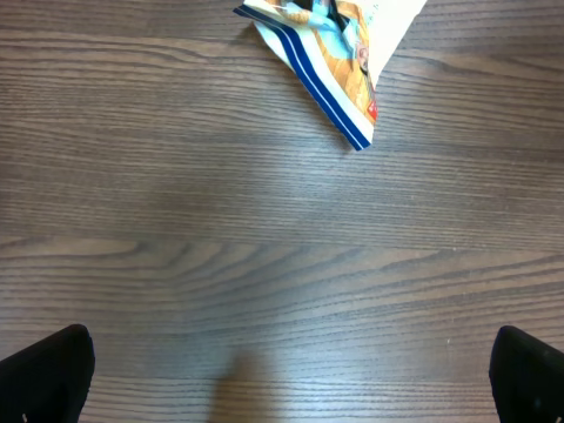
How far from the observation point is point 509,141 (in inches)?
12.44

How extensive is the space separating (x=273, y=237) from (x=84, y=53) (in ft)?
0.683

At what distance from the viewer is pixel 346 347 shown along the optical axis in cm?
33.3

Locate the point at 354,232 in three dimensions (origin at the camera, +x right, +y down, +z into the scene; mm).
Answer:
(61, 17, 321)

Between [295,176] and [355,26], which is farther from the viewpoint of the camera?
[295,176]

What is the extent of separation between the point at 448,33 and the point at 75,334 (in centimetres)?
33.1

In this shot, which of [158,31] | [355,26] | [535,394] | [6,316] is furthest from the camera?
[6,316]

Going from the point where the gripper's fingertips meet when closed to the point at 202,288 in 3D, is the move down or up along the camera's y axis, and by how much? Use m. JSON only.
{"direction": "down", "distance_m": 0.031}

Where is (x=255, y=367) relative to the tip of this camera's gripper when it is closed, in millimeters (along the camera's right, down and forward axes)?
(-23, 102, 237)

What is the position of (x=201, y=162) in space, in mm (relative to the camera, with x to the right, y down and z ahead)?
(-65, -39, 310)

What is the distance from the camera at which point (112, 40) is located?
29.7 cm

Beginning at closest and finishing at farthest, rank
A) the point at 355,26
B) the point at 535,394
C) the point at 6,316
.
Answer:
the point at 535,394 → the point at 355,26 → the point at 6,316

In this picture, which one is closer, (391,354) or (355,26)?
(355,26)

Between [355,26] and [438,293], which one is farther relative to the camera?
[438,293]

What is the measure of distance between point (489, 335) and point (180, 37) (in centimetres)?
36.4

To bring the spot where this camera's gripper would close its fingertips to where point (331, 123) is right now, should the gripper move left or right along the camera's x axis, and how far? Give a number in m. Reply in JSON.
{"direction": "right", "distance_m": 0.041}

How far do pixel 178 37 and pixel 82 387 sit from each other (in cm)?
27.8

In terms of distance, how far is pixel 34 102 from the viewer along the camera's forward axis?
30.1 cm

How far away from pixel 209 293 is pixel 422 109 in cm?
23.3

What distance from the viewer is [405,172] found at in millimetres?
316

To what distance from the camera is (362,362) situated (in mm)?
335

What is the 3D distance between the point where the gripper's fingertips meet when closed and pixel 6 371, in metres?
0.057

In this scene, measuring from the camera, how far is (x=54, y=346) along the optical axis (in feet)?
0.261

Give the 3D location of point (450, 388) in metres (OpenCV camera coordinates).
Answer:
(0.153, 0.160, 0.341)

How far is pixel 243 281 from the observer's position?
32.3cm

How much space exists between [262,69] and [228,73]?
0.027m

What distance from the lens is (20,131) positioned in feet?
0.995
